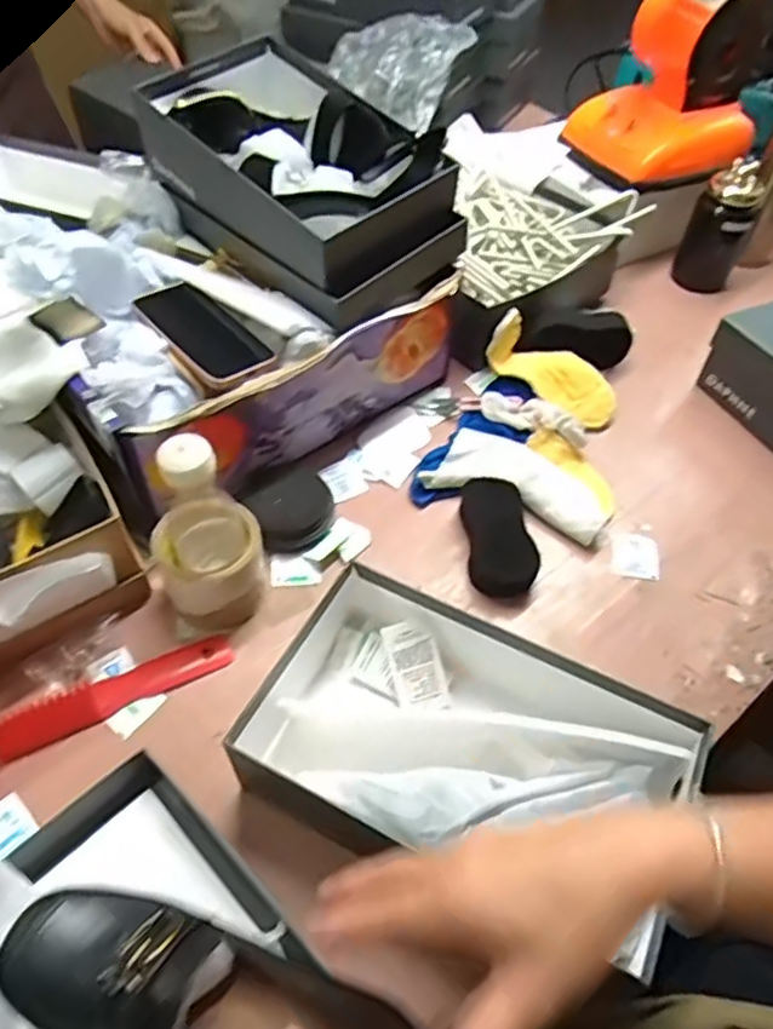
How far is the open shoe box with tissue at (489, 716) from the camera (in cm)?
53.0
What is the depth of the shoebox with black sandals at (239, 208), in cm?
73.8
